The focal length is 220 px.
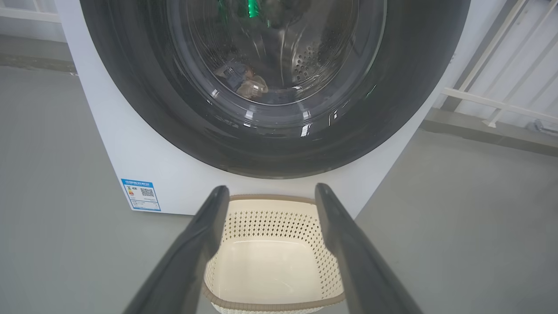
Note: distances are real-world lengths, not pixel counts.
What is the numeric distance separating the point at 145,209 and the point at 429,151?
3.868 feet

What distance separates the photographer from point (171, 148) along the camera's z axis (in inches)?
15.28

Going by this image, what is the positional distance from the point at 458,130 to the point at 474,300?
107.5cm

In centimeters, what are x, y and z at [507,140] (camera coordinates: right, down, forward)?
(137.4, -10.0, 123.9)

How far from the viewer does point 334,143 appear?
0.36m

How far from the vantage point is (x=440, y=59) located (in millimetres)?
274

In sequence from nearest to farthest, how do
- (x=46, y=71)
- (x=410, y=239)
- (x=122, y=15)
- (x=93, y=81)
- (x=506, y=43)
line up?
(x=122, y=15) < (x=93, y=81) < (x=410, y=239) < (x=46, y=71) < (x=506, y=43)

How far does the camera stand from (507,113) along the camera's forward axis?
1.32 metres

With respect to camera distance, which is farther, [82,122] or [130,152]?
[82,122]

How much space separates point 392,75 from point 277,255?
1.461 feet

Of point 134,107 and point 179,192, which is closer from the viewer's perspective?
point 134,107

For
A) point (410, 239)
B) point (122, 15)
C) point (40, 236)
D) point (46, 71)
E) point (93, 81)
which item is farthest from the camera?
point (46, 71)

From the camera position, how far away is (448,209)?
73.3cm

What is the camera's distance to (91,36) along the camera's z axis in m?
0.24

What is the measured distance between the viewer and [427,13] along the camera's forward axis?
0.809ft

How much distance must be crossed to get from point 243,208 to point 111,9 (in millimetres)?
387

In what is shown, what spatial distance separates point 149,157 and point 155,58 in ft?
0.65

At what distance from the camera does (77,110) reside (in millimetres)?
702

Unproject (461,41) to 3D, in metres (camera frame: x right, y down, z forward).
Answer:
(0.263, -0.167, 0.297)

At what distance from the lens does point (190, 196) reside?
1.558ft

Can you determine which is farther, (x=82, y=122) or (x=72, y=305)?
(x=82, y=122)

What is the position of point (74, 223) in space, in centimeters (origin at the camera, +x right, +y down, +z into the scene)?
(-46.4, 15.1, 46.9)

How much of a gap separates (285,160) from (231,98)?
137mm
